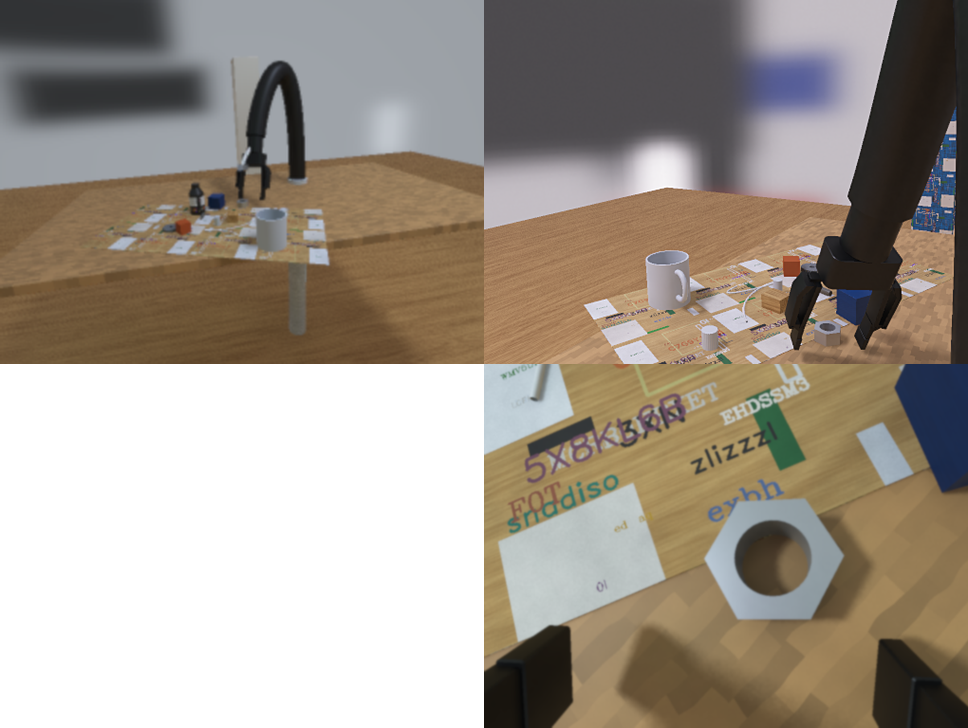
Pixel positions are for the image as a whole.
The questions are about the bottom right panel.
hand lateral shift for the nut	Right by 0.01m
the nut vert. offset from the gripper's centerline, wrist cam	Up by 0.04m
